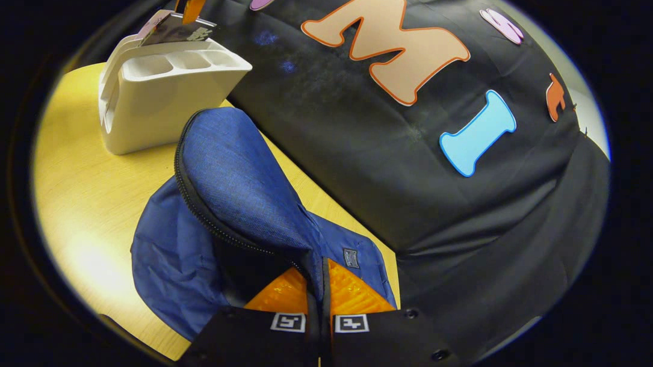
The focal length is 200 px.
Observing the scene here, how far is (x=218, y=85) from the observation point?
0.737 feet

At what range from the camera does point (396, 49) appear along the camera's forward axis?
31.3cm

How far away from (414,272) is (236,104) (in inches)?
34.33

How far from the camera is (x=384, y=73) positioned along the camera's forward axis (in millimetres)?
360

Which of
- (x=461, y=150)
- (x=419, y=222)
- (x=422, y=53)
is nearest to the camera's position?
(x=422, y=53)

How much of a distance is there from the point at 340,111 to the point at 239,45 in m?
0.385

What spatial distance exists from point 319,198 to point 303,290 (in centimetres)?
39.4

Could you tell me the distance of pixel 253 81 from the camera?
1.381ft

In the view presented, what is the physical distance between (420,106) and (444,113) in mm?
68

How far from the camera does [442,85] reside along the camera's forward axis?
0.345 meters

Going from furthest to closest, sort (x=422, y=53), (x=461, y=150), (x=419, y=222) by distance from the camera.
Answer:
(x=419, y=222), (x=461, y=150), (x=422, y=53)

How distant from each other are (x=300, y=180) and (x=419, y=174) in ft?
1.011

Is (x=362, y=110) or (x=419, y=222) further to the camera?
(x=419, y=222)

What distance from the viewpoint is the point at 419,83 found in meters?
0.356

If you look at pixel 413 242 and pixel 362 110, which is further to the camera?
pixel 413 242

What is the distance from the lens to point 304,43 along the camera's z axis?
1.144 feet

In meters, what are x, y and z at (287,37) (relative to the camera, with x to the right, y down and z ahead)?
(-0.097, -0.421, 0.341)

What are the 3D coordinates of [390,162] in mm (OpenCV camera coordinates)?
(161, -58, 458)

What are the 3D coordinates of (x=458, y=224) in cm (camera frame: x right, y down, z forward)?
(41.6, 14.7, 49.0)

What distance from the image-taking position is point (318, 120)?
1.459 feet

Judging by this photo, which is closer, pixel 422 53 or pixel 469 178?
pixel 422 53

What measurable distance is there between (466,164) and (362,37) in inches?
17.79

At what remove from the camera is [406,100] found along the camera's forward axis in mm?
385
